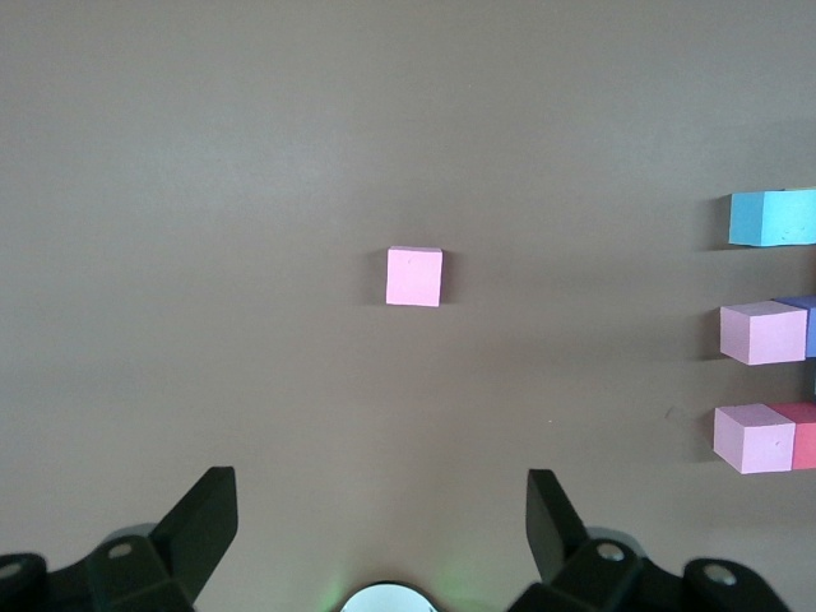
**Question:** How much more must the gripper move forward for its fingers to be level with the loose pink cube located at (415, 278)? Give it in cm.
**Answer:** 40 cm

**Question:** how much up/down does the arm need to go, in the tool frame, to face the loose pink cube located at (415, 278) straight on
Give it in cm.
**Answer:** Up: 6 cm

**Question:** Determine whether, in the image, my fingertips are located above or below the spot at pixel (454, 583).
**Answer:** Above

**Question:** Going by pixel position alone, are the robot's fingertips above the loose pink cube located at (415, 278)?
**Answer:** No

